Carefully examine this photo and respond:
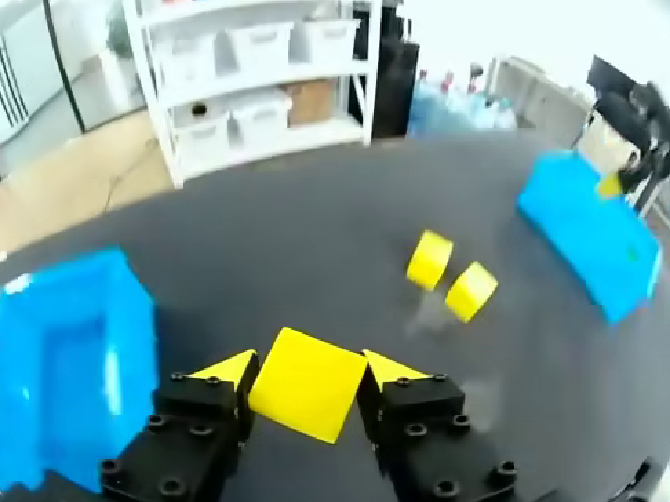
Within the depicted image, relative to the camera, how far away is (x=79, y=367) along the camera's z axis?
16.9cm

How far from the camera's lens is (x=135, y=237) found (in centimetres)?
26.9

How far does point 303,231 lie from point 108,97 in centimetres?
309.2

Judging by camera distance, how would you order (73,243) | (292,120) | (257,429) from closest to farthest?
(257,429), (73,243), (292,120)

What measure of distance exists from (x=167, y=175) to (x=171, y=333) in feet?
5.189

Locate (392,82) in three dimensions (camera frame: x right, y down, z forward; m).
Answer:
(0.354, -0.976, 1.466)

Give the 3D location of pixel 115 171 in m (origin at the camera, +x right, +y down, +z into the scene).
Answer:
(-1.452, -0.530, 1.474)

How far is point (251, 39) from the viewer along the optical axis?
0.976 metres

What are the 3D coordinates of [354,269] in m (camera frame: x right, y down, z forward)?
(0.018, 0.017, 0.266)

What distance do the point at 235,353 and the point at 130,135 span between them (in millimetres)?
2437

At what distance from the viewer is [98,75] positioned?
170.5cm

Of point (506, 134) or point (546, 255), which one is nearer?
point (546, 255)

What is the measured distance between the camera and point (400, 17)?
1.251 m

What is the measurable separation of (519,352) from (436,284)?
10.7 centimetres

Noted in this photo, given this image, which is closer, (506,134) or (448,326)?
(448,326)

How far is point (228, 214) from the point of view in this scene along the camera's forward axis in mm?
300

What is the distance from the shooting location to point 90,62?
1565mm

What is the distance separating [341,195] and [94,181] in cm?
197.7

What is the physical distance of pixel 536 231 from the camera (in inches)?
12.60

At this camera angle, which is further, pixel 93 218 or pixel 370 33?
pixel 370 33

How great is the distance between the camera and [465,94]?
152.9 centimetres

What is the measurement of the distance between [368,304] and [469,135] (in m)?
0.404

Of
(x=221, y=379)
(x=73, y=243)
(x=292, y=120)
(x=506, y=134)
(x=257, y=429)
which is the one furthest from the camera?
(x=292, y=120)
